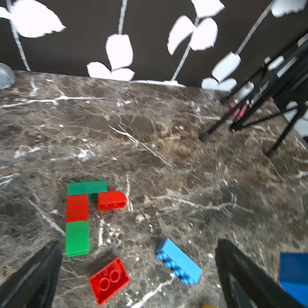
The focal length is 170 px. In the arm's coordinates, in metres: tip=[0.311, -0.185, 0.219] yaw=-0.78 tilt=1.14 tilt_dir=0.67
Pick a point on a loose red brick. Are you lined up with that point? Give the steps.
Loose red brick: at (110, 280)
Going straight down, the gripper lands at: (101, 274)
Gap right in the picture ≈ 0.012 m
Gap up in the picture ≈ -0.006 m
Picture right, in the arm's axes = (cos(yaw), sin(yaw)) = (cos(-0.78), sin(-0.78)) = (0.711, -0.703)
Picture up, in the arm's axes = (-sin(yaw), cos(yaw)) = (0.703, 0.711)
Move = gap right × picture right + gap up × picture up = 0.012 × (0.711, -0.703) + (-0.006) × (0.703, 0.711) = (0.004, -0.013) m
Target = tip + move = (0.311, -0.185) + (0.004, -0.013) = (0.315, -0.198) m
Length of the move = √(0.004² + (-0.013)²) = 0.014 m
Lined up (within 0.02 m)? 0.014 < 0.02, so yes
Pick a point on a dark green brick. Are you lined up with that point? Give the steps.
Dark green brick: at (87, 186)
Going straight down, the gripper lands at: (101, 274)
Gap right in the picture ≈ -0.039 m
Gap up in the picture ≈ 0.111 m
Picture right, in the arm's axes = (cos(yaw), sin(yaw)) = (cos(-0.78), sin(-0.78)) = (0.711, -0.703)
Picture up, in the arm's axes = (-sin(yaw), cos(yaw)) = (0.703, 0.711)
Move = gap right × picture right + gap up × picture up = -0.039 × (0.711, -0.703) + 0.111 × (0.703, 0.711) = (0.050, 0.106) m
Target = tip + move = (0.311, -0.185) + (0.050, 0.106) = (0.361, -0.079) m
Length of the move = √(0.050² + 0.106²) = 0.117 m
Lined up (within 0.02 m)? 0.117 ≥ 0.02, so no
